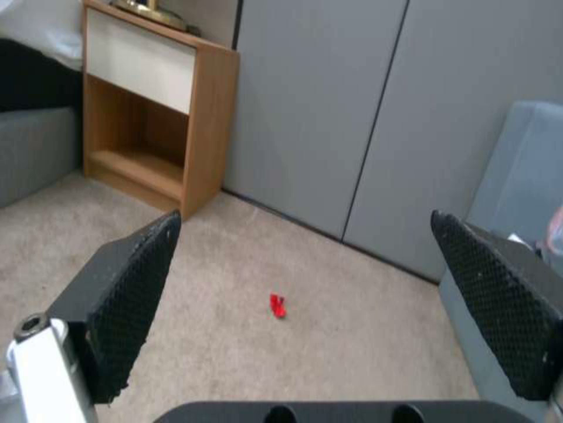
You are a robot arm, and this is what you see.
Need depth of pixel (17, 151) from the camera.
77.5 cm.
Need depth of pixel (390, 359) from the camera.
79.7 cm.
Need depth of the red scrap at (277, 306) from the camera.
82.0 cm.
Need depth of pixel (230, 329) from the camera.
70.5 cm.
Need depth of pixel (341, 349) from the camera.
77.0 cm.
